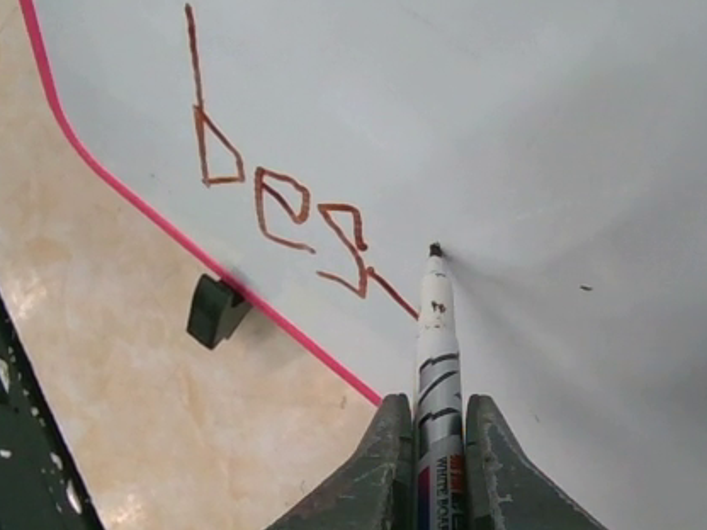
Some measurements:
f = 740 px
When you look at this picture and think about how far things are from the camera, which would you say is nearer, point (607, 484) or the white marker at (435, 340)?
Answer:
The white marker at (435, 340)
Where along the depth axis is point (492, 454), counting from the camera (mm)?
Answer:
103 millimetres
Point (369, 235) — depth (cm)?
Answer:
20.8 centimetres
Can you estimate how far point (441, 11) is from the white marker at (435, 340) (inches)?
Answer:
2.6 inches
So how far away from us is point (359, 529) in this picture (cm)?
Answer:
8.1 centimetres
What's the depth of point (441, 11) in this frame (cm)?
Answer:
14.6 centimetres
